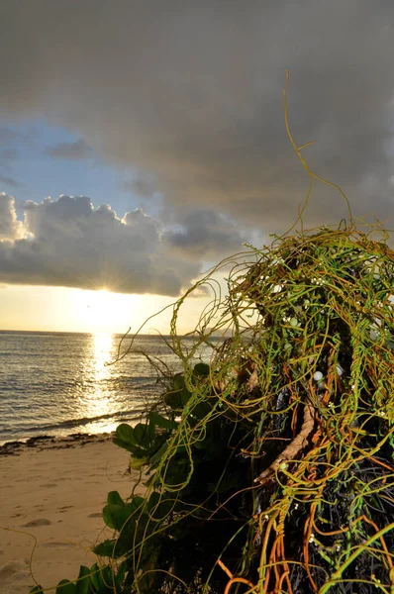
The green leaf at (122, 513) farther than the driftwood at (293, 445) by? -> 37 cm
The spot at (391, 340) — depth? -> 123 cm
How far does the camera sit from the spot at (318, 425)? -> 115 cm
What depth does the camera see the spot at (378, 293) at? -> 126 cm
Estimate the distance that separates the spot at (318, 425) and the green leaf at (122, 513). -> 61 cm
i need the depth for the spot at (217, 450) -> 143 cm
